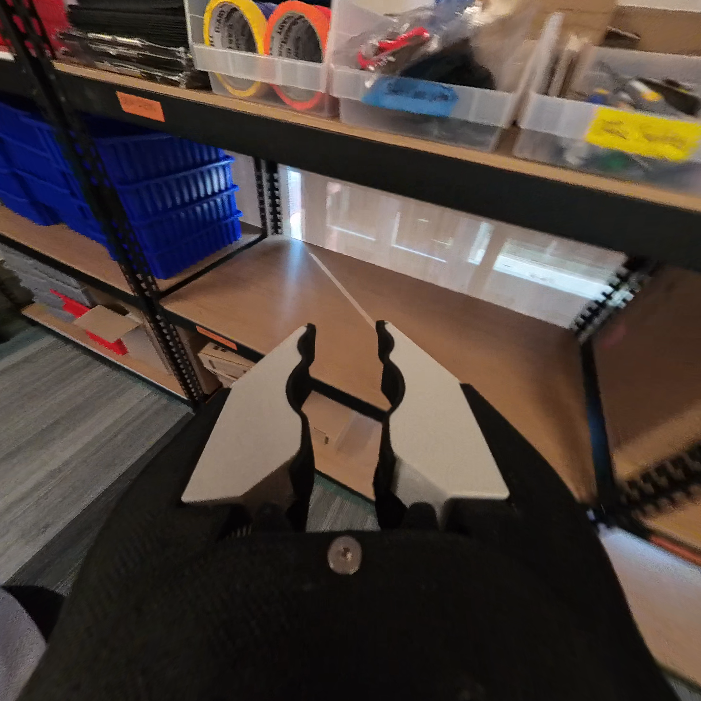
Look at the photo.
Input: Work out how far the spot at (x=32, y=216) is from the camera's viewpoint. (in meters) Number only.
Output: 1.071
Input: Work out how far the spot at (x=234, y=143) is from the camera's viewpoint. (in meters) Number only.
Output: 0.448
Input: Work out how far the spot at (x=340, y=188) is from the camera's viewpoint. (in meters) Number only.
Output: 1.048
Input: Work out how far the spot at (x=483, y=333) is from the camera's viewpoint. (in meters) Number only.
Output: 0.925
